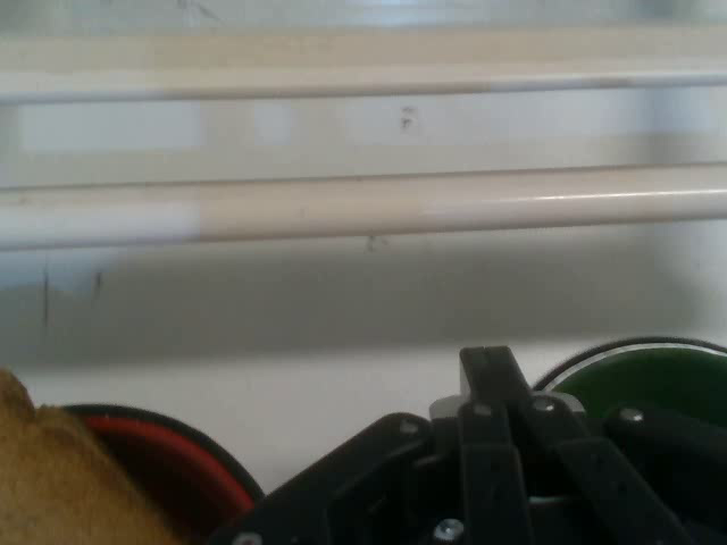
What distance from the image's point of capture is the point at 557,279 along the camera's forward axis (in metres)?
0.333

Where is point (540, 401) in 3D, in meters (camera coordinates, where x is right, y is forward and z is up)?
(0.036, 0.141, -0.027)

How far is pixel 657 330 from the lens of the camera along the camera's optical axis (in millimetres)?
331

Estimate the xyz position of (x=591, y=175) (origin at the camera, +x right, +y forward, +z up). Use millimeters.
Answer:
(75, 228, 32)

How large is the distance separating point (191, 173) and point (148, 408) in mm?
123

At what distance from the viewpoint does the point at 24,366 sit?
0.309 meters

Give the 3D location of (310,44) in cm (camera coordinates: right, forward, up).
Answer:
(-1.6, 20.4, 6.7)

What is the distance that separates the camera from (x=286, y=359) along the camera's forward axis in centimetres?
31.0

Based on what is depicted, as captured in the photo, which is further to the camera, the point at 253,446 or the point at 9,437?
the point at 253,446

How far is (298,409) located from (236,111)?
166 millimetres

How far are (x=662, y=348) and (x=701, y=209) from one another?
5.1 centimetres

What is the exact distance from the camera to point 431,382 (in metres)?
0.307

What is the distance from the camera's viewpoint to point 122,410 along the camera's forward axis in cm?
22.4

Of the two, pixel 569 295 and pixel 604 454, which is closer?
pixel 604 454

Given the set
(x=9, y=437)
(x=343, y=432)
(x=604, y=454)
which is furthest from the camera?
(x=343, y=432)

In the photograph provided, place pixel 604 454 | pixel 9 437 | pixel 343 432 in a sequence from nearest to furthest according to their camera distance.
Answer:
pixel 604 454 → pixel 9 437 → pixel 343 432

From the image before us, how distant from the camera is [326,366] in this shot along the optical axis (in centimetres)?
30.8

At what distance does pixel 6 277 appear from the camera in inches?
12.63

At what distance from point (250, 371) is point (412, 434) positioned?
7.40 inches

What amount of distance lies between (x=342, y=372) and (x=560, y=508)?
20.0 cm

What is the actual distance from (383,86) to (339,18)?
0.210m

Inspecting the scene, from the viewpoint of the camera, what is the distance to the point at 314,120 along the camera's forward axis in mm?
371

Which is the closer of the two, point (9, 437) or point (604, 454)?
point (604, 454)
